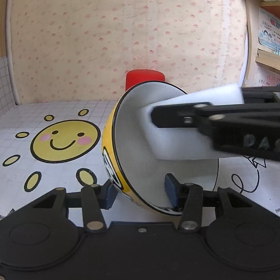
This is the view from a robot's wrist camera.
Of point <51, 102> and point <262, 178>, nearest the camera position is point <262, 178>.
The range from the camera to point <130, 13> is twenty-five centimetres.
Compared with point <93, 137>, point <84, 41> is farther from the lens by four centimetres.
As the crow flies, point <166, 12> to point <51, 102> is thirty-four centimetres.
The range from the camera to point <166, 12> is twenty-five centimetres.
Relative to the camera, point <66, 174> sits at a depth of eighteen centimetres.
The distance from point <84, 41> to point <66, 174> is twenty-seven centimetres.
